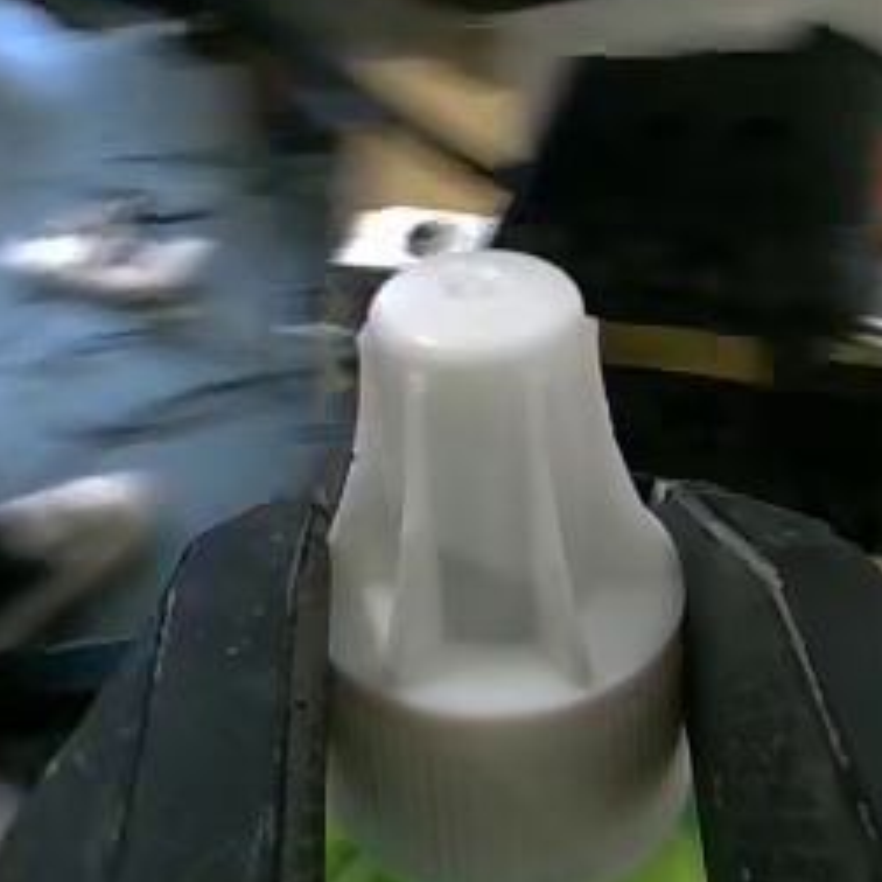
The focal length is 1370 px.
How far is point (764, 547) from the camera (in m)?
0.084
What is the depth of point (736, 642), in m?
0.082
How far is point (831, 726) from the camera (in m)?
0.066
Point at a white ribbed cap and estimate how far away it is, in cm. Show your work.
Location: (509, 593)
Edges: (334, 581), (680, 581)
Size in the image = 680 - 334 = 346 px
Real size: about 2.2 cm
Distance = focal length * real size / size in the image = 1370 * 2.2 / 346 = 8.7 cm
